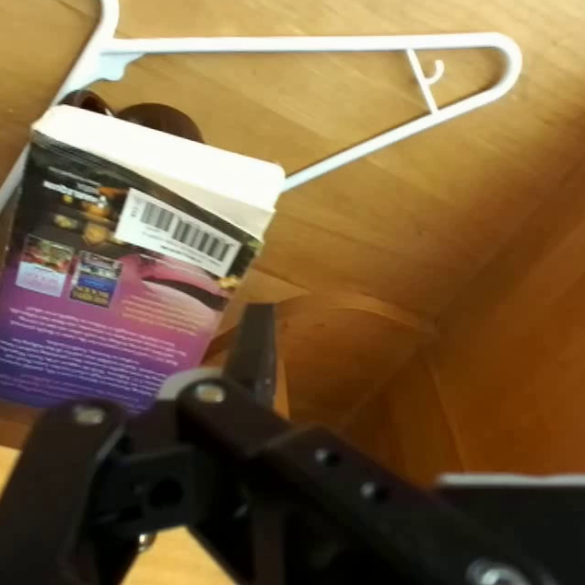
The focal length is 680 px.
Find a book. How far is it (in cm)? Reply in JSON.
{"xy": [119, 290], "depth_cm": 31.8}
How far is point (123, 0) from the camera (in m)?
0.352
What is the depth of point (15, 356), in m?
0.344
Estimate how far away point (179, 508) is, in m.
0.116
